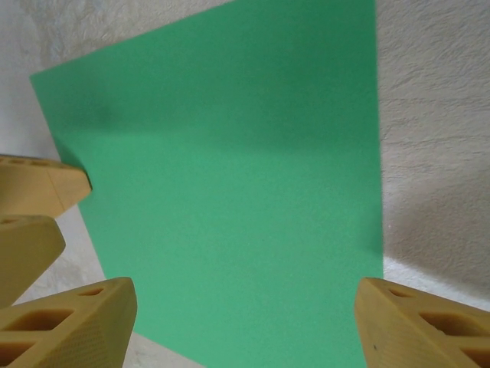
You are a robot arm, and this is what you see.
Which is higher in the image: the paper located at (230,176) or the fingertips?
the paper located at (230,176)
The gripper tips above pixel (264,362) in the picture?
yes
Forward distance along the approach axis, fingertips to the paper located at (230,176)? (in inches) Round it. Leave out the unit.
2
